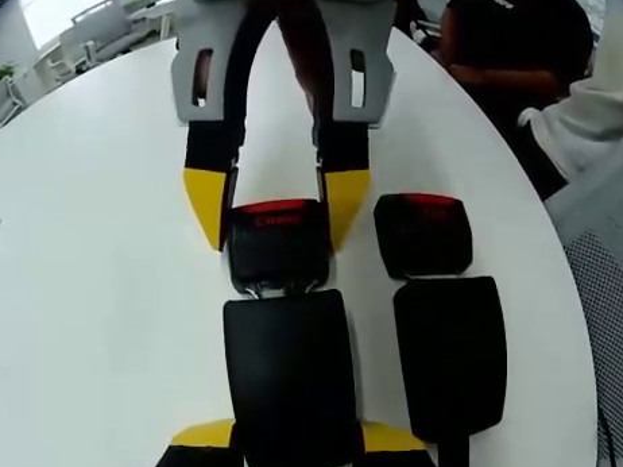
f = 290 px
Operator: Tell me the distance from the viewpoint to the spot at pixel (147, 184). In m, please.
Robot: 0.186 m
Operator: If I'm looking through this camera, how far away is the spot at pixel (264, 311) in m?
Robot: 0.106 m
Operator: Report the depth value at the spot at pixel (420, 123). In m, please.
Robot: 0.239 m
